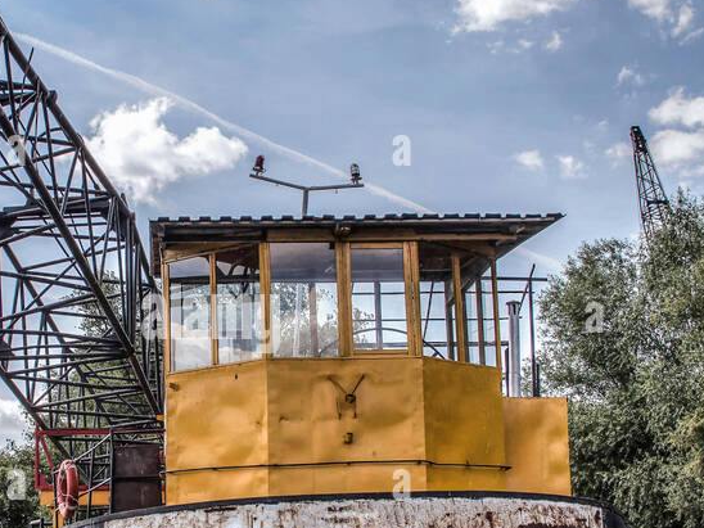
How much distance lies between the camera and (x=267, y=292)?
953 cm

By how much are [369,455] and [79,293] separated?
9.99 metres

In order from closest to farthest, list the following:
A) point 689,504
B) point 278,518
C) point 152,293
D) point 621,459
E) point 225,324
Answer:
point 278,518 < point 225,324 < point 152,293 < point 689,504 < point 621,459

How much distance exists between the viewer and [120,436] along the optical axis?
18378 millimetres

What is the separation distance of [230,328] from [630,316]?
2631cm

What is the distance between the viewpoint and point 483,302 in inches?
407

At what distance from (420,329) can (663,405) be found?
20.9 m

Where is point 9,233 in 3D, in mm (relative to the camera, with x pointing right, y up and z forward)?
(-5345, 505, 16609)

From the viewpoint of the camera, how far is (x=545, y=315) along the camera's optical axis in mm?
36639

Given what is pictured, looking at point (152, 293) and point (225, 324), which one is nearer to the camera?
point (225, 324)

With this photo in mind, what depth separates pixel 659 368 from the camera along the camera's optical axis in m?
30.4

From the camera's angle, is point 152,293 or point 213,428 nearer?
point 213,428

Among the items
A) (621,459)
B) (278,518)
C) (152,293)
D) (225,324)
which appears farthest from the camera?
(621,459)

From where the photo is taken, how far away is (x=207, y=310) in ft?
31.9

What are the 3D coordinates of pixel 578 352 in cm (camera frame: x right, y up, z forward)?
(697, -281, 3481)

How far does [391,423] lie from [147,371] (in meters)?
9.42

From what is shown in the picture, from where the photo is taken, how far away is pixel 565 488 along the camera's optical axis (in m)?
10.1

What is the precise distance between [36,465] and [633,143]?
157 ft

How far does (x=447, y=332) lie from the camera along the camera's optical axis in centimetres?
1004

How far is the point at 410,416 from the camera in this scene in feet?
30.2

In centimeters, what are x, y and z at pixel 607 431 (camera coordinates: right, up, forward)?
(702, -469, 3101)

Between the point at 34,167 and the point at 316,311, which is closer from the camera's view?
the point at 316,311

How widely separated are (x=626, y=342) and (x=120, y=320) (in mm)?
20679
